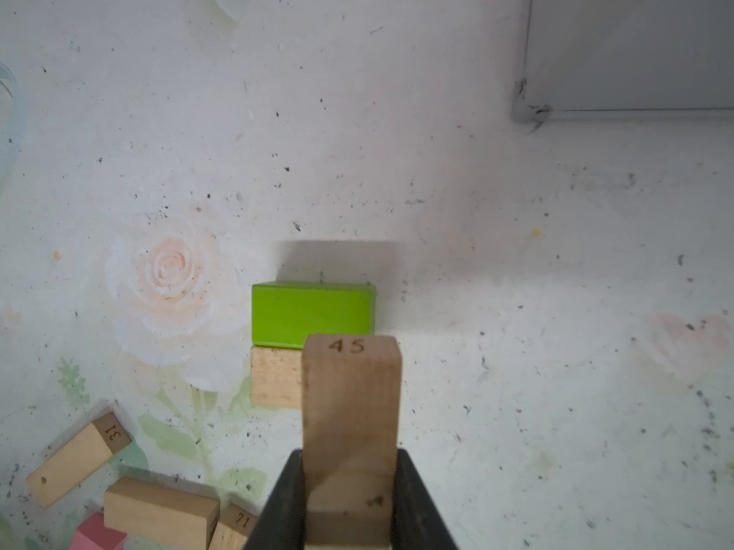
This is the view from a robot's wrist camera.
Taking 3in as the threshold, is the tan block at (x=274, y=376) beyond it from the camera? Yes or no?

yes

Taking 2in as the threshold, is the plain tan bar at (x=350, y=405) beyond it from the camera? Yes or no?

yes

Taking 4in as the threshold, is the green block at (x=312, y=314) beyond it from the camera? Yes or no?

yes

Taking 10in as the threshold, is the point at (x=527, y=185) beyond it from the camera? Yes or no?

no

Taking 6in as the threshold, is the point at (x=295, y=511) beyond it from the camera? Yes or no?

no

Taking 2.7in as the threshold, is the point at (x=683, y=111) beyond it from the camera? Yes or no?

yes

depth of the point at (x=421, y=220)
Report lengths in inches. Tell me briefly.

Approximately 6.7in.

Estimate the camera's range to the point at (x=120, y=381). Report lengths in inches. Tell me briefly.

Depth: 7.8in.

